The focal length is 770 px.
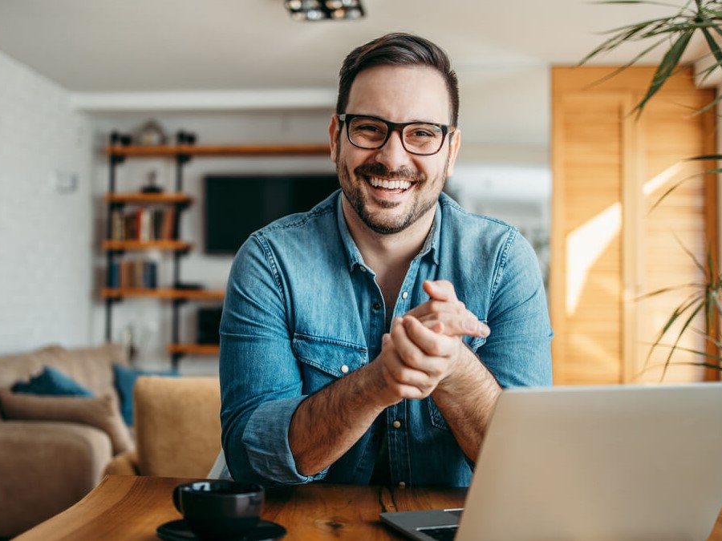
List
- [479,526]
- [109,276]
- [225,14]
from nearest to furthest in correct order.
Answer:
1. [479,526]
2. [225,14]
3. [109,276]

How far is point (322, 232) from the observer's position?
1.37 m

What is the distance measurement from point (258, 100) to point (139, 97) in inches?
33.7

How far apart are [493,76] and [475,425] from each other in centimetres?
408

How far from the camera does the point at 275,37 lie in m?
4.31

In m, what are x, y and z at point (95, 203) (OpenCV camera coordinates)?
(-2.09, -0.53, 5.97)

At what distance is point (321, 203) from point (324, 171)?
14.6 feet

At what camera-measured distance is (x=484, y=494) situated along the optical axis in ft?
2.37

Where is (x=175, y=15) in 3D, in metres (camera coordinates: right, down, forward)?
(-0.96, -1.32, 3.95)

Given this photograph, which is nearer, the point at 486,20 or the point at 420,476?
the point at 420,476

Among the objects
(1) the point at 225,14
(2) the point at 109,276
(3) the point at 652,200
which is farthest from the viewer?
(2) the point at 109,276

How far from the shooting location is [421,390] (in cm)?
96

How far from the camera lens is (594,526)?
2.59ft

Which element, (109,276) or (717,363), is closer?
(717,363)

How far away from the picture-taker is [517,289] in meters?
1.34

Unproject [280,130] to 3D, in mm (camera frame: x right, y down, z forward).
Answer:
(-616, -1072, 5885)

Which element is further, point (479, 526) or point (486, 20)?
point (486, 20)

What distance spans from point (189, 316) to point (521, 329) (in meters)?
4.86

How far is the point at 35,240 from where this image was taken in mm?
5022

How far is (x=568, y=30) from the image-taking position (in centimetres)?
416

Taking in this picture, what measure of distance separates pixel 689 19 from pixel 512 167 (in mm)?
3064

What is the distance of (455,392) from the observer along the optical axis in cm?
108

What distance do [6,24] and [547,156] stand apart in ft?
10.4
